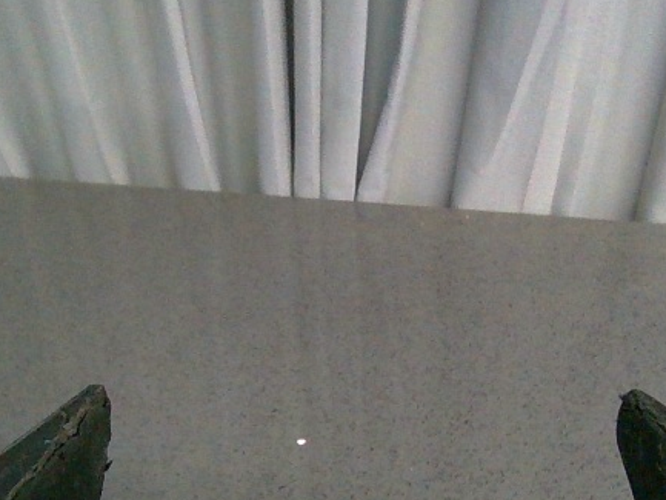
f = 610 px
Question: What is the distance between the camera and the spot at <188, 33>?
[A] 16.2cm
[B] 122.9cm
[C] 31.8cm
[D] 62.5cm
Answer: [D]

Question: What is the distance between the camera and the spot at <374, 285>?
[A] 26.2cm
[B] 112.2cm
[C] 54.2cm
[D] 12.7cm
Answer: [C]

Question: What is the distance between the camera and the spot at <114, 334>?
[A] 138.5cm
[B] 28.6cm
[C] 48.4cm
[D] 81.9cm
Answer: [C]

Question: What is the distance between the camera and the spot at <646, 125>?
[A] 60.3cm
[B] 117.0cm
Answer: [A]

Question: What is the distance between the camera and the spot at <268, 125>?
[A] 66.0cm
[B] 155.3cm
[C] 101.2cm
Answer: [A]

Question: What is the distance between the camera and the spot at <349, 442>?
[A] 38.7cm
[B] 58.5cm
[C] 88.5cm
Answer: [A]

Question: How far off is the spot at <374, 285> from the spot at <646, 125>?
[A] 31.3cm
[B] 51.1cm
Answer: [A]

